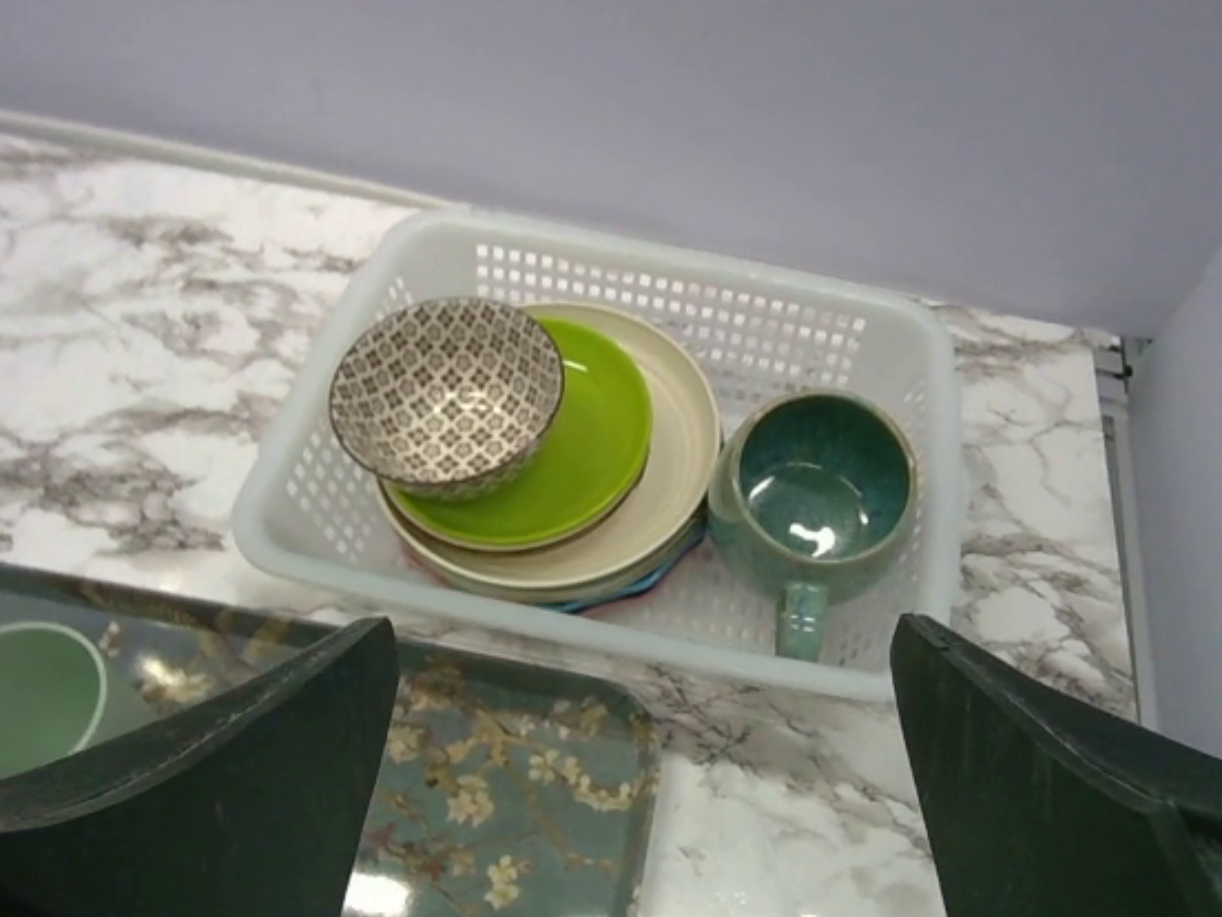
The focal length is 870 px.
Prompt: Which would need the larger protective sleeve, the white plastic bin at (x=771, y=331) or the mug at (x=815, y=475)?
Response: the white plastic bin

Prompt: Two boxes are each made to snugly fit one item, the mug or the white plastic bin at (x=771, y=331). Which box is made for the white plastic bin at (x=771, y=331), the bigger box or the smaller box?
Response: the bigger box

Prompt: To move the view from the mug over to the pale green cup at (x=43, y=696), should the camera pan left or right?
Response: left

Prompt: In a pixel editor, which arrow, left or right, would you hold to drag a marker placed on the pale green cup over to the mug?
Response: right

